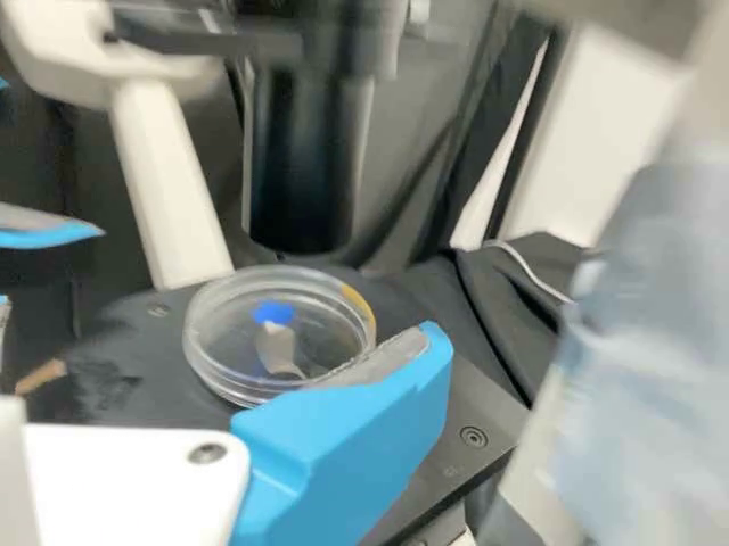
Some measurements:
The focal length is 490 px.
Question: Can you tell if the surface at 672,370 is closer to the camera than the surface at 355,93?
Answer: Yep

Question: How far does the dark microscope stage seen at 463,455 lie from the point of view of this shot? (in mm) Digits only.
Answer: 221

Question: In this picture, how far from the camera is the surface at 623,160? (in mm) Digits only.
Answer: 806

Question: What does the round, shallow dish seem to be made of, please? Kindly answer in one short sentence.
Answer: It seems to be made of clear plastic or glass.

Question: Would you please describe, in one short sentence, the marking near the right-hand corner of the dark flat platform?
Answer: It is a small set of concentric rings.

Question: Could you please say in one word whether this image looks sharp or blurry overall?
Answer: Blurry

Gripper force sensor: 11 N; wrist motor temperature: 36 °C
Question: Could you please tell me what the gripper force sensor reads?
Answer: It reads 11 N.

Question: What's the camera depth reading for the surface at 256,164? (in mm) Digits only.
Answer: 185

